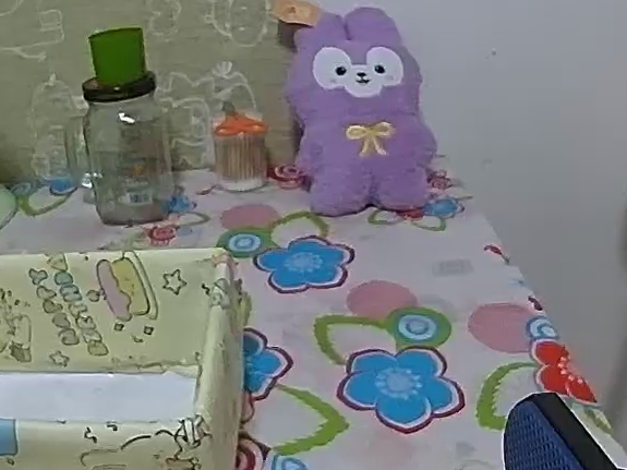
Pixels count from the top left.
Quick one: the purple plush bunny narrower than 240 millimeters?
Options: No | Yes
Yes
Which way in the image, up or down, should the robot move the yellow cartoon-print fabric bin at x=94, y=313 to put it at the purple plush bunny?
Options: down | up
up
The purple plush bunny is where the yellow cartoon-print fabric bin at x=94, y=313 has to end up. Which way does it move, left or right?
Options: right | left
right
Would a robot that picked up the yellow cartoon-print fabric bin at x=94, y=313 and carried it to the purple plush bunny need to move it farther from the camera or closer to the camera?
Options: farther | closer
farther
